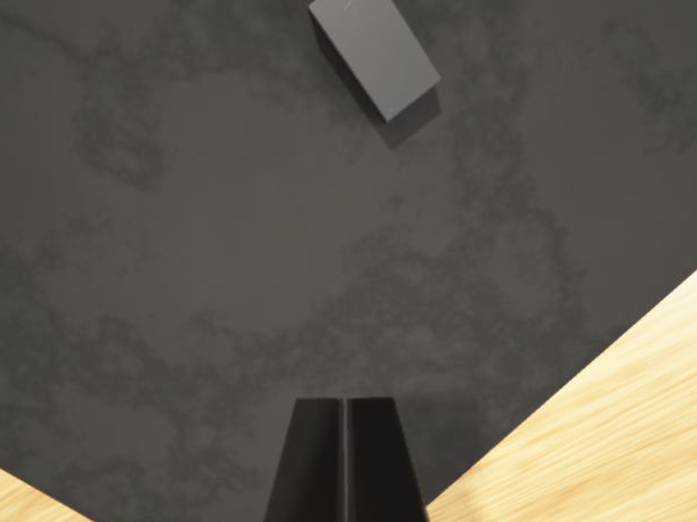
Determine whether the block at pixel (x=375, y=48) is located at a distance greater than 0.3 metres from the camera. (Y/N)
N
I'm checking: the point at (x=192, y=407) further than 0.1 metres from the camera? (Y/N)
Y
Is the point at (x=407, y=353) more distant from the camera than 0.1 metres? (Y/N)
Y
